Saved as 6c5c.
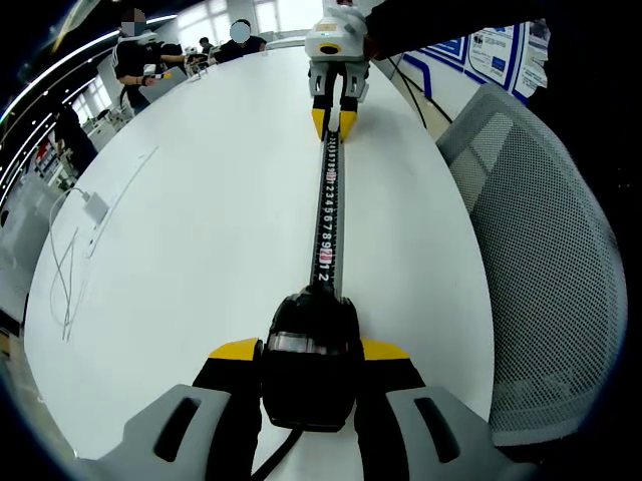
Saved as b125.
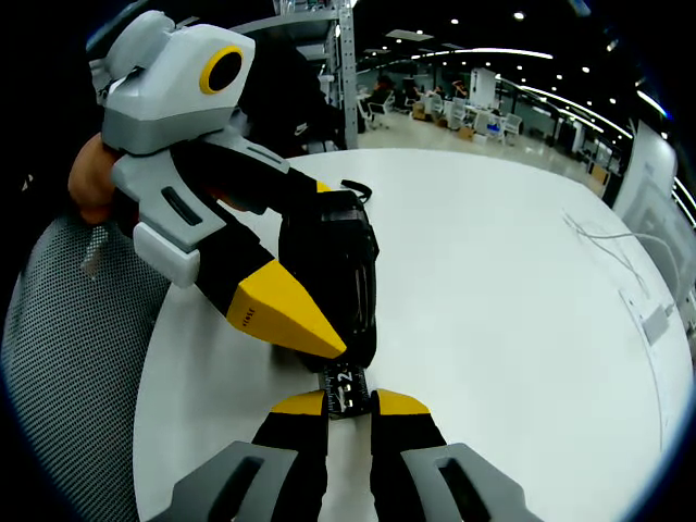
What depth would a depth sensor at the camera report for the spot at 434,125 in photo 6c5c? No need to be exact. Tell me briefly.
I'd estimate 178cm.
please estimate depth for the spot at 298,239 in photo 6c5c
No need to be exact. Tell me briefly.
Roughly 21cm.
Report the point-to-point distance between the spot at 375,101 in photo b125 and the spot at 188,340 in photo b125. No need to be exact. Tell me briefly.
Roughly 451cm in a straight line.
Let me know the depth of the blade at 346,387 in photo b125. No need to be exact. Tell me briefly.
11cm or so.
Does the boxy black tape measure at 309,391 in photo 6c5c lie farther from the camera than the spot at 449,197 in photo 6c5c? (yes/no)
No
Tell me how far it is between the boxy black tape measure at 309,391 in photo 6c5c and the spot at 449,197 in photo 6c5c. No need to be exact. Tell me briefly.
I'd say 26cm.
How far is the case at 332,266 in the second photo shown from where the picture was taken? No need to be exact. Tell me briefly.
About 9cm from the camera.
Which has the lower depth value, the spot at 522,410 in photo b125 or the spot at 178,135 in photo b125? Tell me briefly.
It's the spot at 178,135 in photo b125.
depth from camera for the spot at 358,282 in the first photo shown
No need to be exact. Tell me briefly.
Roughly 18cm.
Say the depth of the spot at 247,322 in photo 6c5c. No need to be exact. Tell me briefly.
It's roughly 17cm from the lens.
